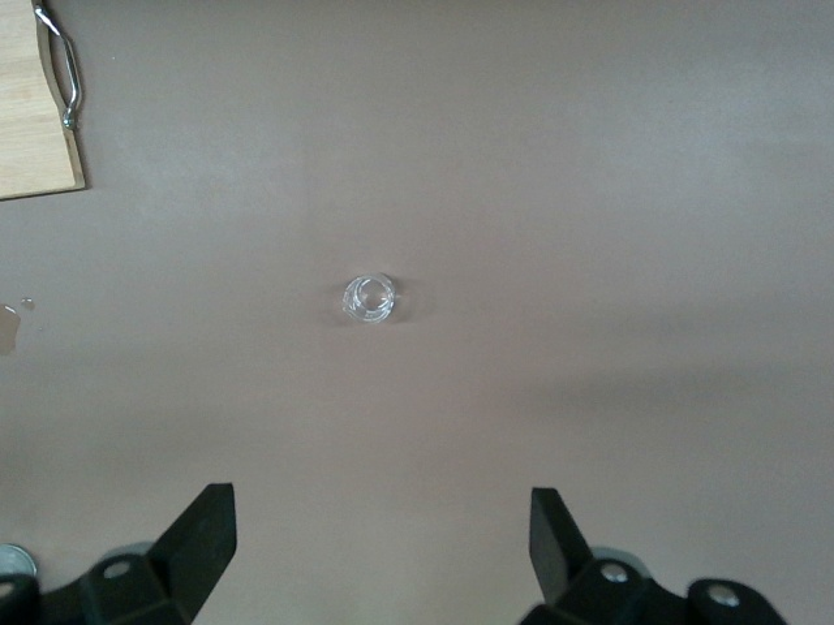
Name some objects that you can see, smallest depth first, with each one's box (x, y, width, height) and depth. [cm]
- wooden tray: [0, 0, 85, 199]; 52.0 cm
- small clear glass cup: [343, 273, 53, 50]; 55.7 cm

